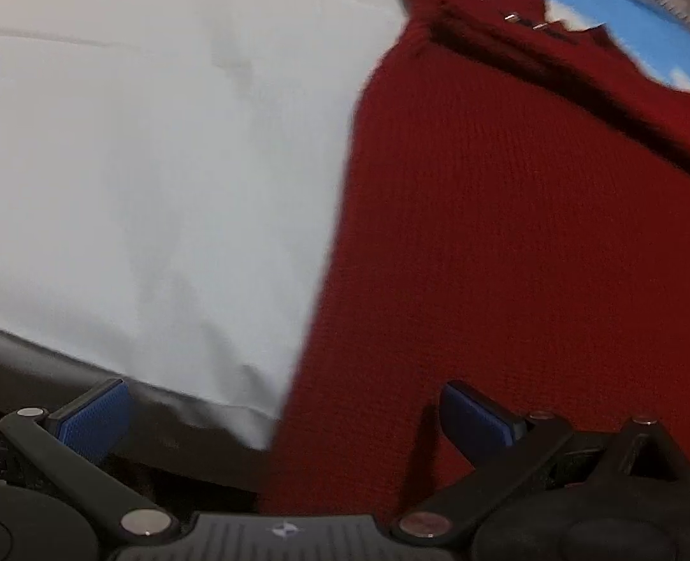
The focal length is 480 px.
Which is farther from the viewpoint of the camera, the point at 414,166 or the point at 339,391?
the point at 414,166

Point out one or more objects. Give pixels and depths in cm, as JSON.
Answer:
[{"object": "dark red knit garment", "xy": [525, 238], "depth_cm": 24.7}]

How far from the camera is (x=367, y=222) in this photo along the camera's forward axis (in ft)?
0.739

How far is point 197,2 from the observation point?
317mm

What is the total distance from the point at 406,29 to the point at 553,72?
13.5cm

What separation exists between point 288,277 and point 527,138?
206 mm

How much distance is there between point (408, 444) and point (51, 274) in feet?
0.522

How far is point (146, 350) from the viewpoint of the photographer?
0.547 feet

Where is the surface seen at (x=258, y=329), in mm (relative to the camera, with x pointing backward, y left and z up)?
(-187, 34, -20)

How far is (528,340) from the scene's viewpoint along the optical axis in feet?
0.690

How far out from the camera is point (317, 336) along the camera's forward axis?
0.613ft

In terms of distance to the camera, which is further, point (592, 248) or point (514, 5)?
point (514, 5)

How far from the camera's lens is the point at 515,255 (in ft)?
0.781

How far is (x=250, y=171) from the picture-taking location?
9.15 inches

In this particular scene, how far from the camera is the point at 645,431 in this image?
0.282ft

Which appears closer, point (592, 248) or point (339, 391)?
point (339, 391)

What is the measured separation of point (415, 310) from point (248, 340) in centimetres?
7.2

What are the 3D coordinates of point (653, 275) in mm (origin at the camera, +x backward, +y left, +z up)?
(-266, -207, 2)
